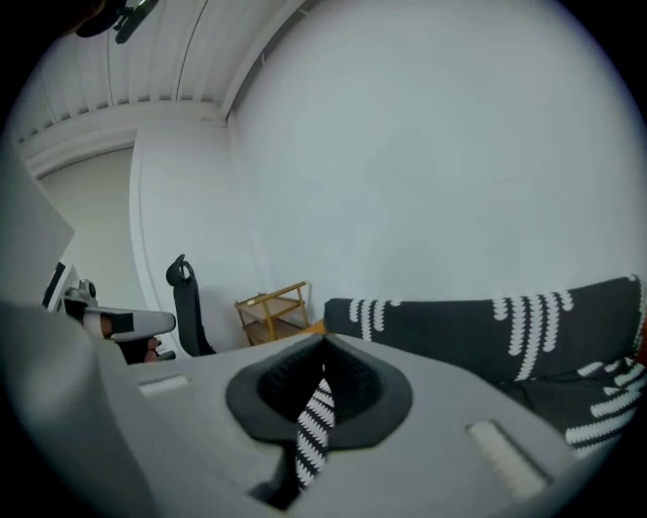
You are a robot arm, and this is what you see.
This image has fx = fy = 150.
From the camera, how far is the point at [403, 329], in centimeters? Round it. 49
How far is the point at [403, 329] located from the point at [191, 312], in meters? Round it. 0.99
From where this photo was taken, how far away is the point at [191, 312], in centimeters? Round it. 62
